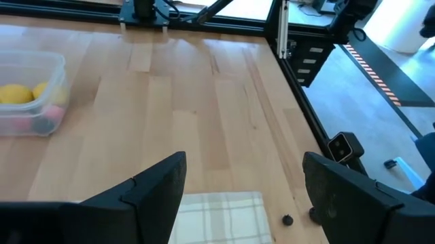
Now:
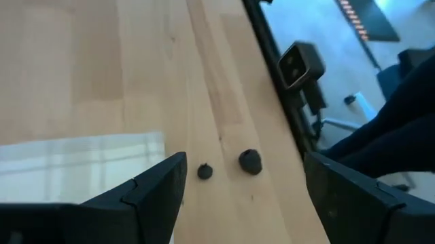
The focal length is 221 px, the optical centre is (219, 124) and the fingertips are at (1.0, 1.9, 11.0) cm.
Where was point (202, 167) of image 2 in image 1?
[285, 217]
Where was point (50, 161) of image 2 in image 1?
[203, 206]
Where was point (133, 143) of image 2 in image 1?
[245, 197]
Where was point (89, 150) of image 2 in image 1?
[221, 201]
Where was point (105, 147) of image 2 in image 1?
[229, 199]
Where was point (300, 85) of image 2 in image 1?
[345, 161]
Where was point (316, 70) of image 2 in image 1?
[358, 151]
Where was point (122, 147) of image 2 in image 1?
[238, 200]
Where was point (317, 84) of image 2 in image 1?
[359, 160]
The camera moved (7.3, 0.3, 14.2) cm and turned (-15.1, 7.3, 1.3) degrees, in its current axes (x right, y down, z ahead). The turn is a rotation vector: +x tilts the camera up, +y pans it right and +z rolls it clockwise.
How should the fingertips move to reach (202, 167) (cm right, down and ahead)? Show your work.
Same point in image 1: (285, 217)
Lens distortion: small
With the camera's turn undone = (285, 217) rotated by (15.1, -7.3, -1.3) degrees = (253, 151)
Disparity in x = 253 - 202 = 51 px
Pixels from centre = 253 - 219 = 34 px
Depth = (focal length * move right - pixels from centre * move ahead) / disparity = (221 * 7.3 - 34 * 14.2) / 51 = (1613.3 - 482.8) / 51 = 1130.5 / 51 = 22.2 cm
Right of the camera = (x - centre x) * depth / focal length = (202 - 219) * 22.2 / 221 = -1.7 cm
Down from the camera = (y - centre y) * depth / focal length = (167 - 124) * 22.2 / 221 = 4.3 cm
From the fingertips = (right, down, depth) - fingertips = (-1.7, 4.3, 22.2) - (1.0, 1.9, 11.0) = (-2.7, 2.4, 11.2) cm
Between the fingers? no
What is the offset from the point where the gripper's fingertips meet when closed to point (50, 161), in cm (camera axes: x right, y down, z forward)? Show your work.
Same point in image 1: (203, 206)
Lens distortion: small
With the camera's turn undone = (203, 206) rotated by (15.1, -7.3, -1.3) degrees = (177, 146)
Disparity in x = 177 - 50 = 127 px
Pixels from centre = 177 - 219 = -42 px
Depth = (focal length * move right - pixels from centre * move ahead) / disparity = (221 * 7.3 - (-42) * 14.2) / 127 = (1613.3 - (-596.4)) / 127 = 2209.7 / 127 = 17.4 cm
Right of the camera: about -13.5 cm
Down from the camera: about 3.0 cm
From the fingertips = (right, down, depth) - fingertips = (-13.5, 3.0, 17.4) - (1.0, 1.9, 11.0) = (-14.5, 1.1, 6.4) cm
Between the fingers? no
